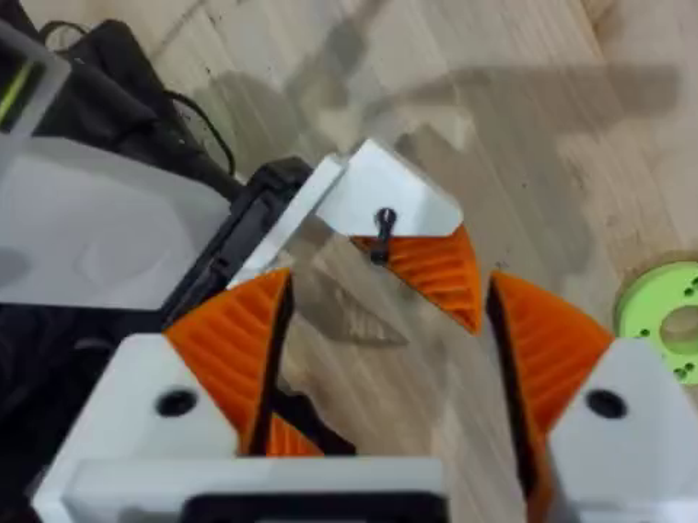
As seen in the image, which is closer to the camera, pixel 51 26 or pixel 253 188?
pixel 253 188

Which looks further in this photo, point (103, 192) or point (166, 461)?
point (103, 192)

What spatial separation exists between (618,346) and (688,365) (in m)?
0.299

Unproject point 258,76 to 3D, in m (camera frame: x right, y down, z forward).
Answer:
(-0.066, -0.136, 0.390)

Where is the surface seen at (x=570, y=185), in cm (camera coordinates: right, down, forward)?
(15.5, -5.3, 36.2)

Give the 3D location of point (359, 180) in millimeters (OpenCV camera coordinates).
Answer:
(5, -34, 221)

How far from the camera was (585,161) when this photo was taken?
1.164 ft

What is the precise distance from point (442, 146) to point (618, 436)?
0.295m

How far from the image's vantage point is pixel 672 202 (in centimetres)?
34.9

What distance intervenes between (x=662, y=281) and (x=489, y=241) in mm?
118

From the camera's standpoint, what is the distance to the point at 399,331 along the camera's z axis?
1.404ft

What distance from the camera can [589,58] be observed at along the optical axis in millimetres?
335

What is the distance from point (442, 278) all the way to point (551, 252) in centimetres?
17.7

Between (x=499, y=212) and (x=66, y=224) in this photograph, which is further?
(x=499, y=212)

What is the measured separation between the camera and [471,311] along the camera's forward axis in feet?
0.785

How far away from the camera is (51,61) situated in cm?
13.3

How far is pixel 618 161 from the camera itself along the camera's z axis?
0.350 meters

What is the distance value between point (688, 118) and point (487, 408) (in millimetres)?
258

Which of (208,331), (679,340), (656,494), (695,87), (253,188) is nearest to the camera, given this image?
(656,494)

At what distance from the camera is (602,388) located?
11.5 cm

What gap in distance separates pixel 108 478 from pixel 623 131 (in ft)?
1.170

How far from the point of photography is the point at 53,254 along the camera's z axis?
0.177m

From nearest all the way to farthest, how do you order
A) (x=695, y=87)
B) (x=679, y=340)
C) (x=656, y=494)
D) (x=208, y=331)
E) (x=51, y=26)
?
1. (x=656, y=494)
2. (x=208, y=331)
3. (x=695, y=87)
4. (x=679, y=340)
5. (x=51, y=26)
